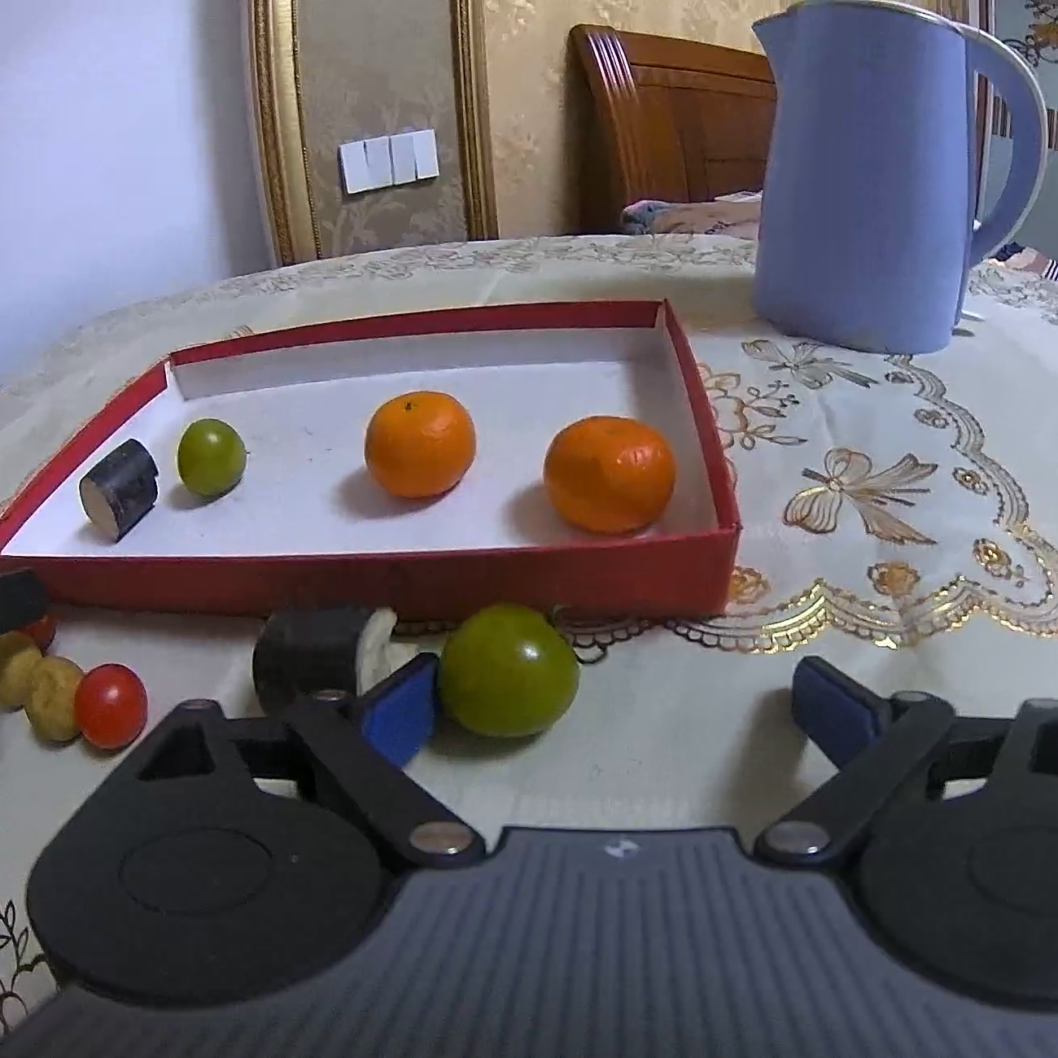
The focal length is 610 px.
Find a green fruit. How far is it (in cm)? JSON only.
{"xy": [507, 674], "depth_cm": 13.4}
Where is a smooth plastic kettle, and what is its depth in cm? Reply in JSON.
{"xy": [869, 233], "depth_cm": 31.5}
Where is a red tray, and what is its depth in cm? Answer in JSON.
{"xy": [303, 531], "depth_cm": 21.3}
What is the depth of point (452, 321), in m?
0.306
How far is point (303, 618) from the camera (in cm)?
12.5
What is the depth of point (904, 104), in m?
0.266
